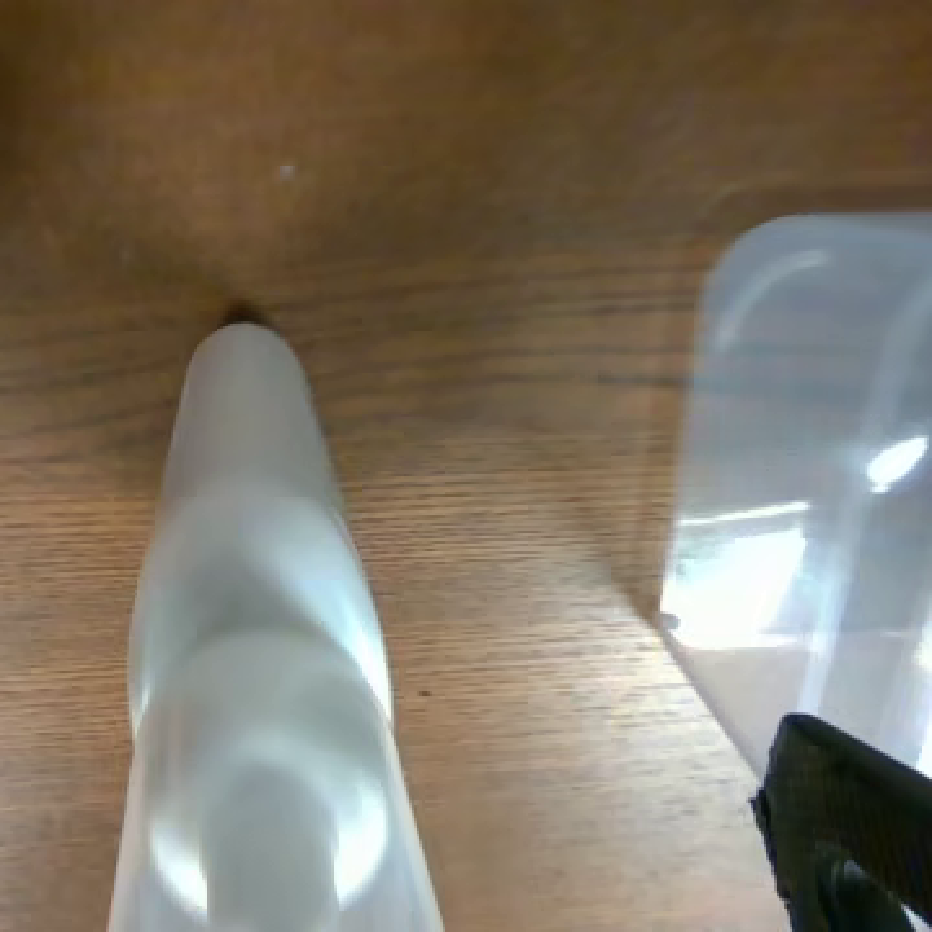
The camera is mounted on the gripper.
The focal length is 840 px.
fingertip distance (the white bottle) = 16 millimetres
